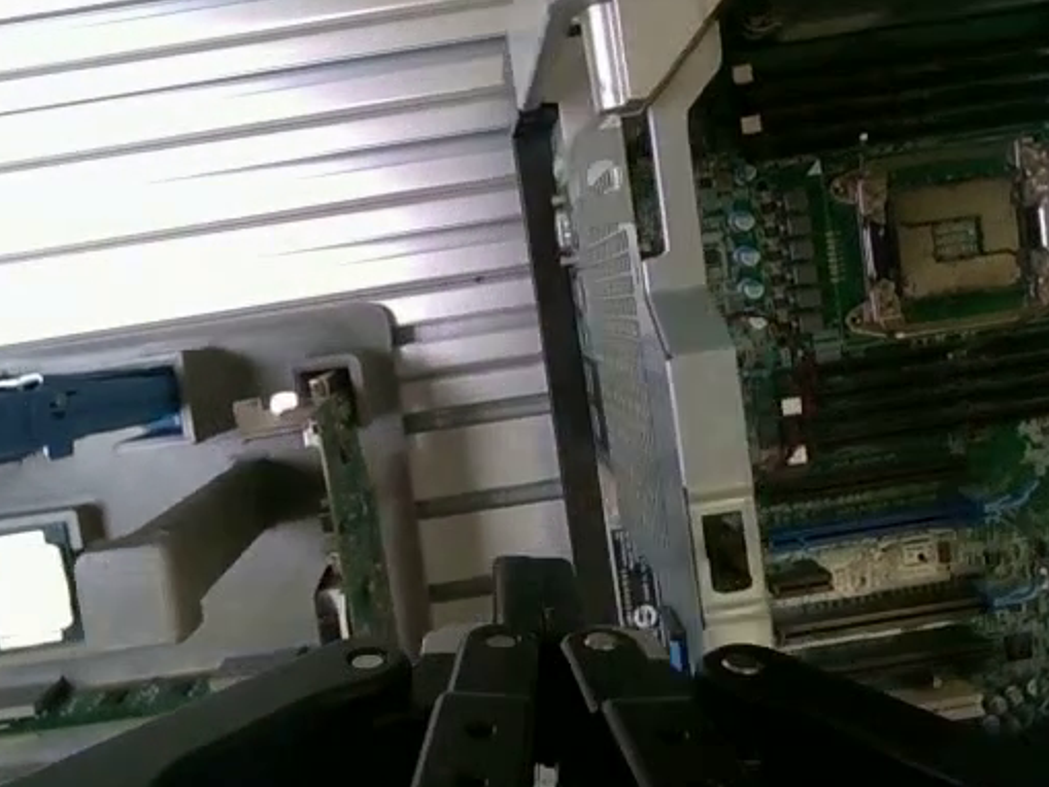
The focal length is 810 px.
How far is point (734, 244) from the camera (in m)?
0.342
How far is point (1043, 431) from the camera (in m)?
0.347
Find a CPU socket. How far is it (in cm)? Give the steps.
Location: (959, 227)
Edges: (942, 153), (961, 327)
Span in the image = √((961 − 942)² + (327 − 153)²) = 175 px
Actual span ≈ 7.4 cm
Depth = focal length × actual span ÷ span in the image = 810 × 7.4 ÷ 175 = 34.3 cm
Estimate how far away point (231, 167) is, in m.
0.363
